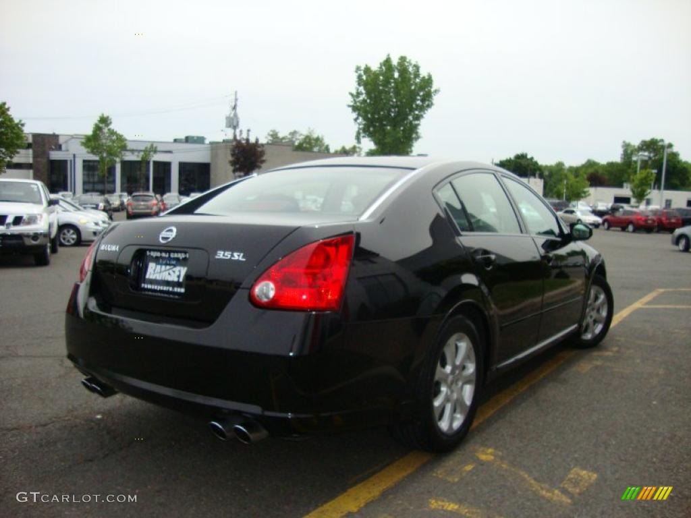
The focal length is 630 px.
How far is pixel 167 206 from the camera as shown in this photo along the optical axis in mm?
38625

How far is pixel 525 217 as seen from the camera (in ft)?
14.8

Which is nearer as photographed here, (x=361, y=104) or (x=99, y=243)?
(x=99, y=243)

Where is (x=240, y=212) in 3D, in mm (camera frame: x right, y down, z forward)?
(-549, -242, 3297)

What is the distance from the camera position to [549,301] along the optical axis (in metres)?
4.43

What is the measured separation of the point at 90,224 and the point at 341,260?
52.4ft

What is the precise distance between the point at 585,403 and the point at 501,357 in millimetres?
887

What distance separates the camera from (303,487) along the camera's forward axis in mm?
2939

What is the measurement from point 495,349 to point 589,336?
7.94 feet

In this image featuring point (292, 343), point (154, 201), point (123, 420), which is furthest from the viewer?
point (154, 201)

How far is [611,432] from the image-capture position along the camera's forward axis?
12.1 ft

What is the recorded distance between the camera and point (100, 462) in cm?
315

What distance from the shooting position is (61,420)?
371cm

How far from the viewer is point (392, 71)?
58438 millimetres

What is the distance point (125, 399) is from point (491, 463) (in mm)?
2352

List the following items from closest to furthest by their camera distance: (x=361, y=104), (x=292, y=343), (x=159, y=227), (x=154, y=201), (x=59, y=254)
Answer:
1. (x=292, y=343)
2. (x=159, y=227)
3. (x=59, y=254)
4. (x=154, y=201)
5. (x=361, y=104)

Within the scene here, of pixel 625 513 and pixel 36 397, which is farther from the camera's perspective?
pixel 36 397

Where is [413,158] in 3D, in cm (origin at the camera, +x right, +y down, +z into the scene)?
(43, -63, 398)

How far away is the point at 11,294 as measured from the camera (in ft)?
27.7

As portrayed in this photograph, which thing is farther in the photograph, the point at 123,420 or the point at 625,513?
the point at 123,420

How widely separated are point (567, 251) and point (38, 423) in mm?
3846

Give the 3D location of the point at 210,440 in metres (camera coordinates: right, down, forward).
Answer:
(-0.75, 1.00, 3.47)

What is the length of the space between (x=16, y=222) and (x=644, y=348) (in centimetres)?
1032
